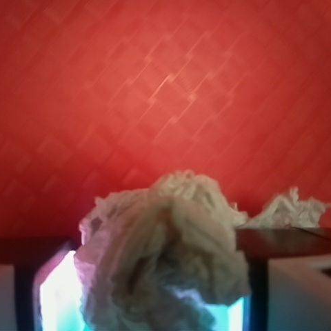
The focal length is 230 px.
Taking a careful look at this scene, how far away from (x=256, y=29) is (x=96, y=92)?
5.3cm

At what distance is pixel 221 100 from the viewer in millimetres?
70

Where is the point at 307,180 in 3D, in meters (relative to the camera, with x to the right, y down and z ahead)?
(0.047, 0.005, 0.078)

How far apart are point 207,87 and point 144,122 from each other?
0.021 meters

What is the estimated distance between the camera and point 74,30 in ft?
0.196

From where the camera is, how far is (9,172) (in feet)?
0.193

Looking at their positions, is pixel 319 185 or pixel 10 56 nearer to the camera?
pixel 10 56

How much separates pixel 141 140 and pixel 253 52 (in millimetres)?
44

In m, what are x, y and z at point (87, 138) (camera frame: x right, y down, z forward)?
(-0.022, -0.008, 0.063)

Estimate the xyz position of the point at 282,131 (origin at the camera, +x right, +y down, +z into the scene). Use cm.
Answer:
(3.7, -1.1, 7.5)

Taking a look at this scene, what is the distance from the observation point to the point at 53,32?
0.192 feet

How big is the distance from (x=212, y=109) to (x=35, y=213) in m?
0.061

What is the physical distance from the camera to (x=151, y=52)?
65 mm

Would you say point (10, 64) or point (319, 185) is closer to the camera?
point (10, 64)

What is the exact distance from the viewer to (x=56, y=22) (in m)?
0.058

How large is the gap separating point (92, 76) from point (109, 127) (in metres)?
0.015

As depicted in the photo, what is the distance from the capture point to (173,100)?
67 mm

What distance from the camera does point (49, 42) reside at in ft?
0.192

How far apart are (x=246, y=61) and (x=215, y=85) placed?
1.2 cm

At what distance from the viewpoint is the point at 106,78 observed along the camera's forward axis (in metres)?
0.062
